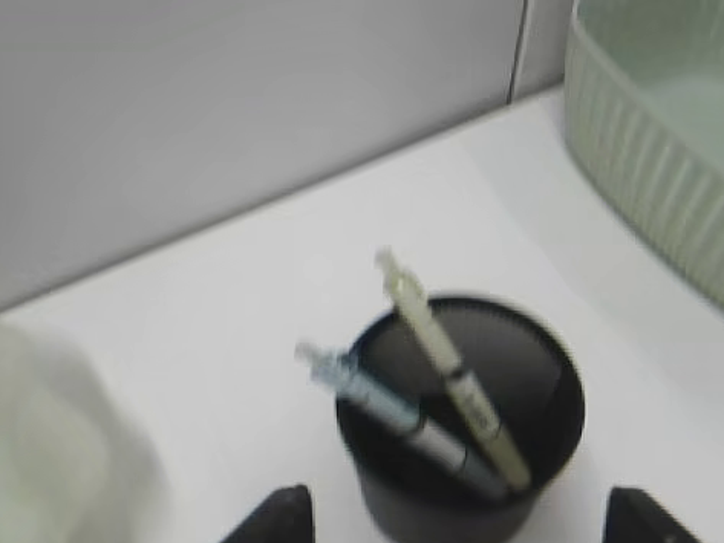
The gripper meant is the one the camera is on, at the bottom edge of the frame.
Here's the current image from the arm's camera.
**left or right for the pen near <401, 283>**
left

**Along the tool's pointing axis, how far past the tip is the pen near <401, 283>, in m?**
0.131 metres

